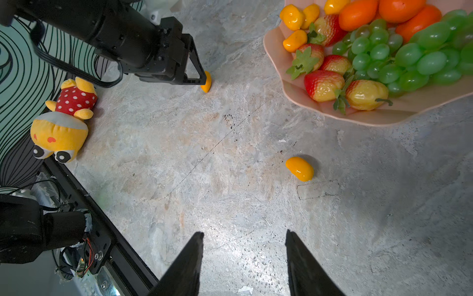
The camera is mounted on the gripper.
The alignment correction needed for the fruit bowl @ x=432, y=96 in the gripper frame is 20 cm to the right and 5 cm up.
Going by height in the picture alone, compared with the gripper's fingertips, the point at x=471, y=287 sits lower.
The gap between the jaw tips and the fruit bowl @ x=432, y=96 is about 24 cm.
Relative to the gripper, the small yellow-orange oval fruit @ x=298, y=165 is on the right.
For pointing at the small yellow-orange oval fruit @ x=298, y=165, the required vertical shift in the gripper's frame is down.
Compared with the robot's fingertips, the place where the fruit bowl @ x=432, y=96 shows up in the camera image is higher.
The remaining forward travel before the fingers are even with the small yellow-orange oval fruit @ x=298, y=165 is 13 cm.
